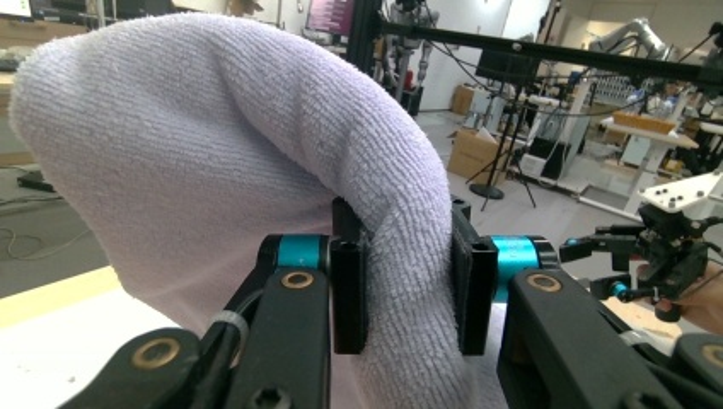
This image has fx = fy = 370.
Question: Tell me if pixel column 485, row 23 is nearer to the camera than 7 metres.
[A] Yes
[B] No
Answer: [A]

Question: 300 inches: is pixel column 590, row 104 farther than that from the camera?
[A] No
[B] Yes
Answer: [A]

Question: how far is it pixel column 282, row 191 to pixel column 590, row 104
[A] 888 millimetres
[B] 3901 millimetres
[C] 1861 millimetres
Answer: [B]

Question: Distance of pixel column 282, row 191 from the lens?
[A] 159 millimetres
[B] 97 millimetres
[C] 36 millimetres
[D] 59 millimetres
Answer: [B]

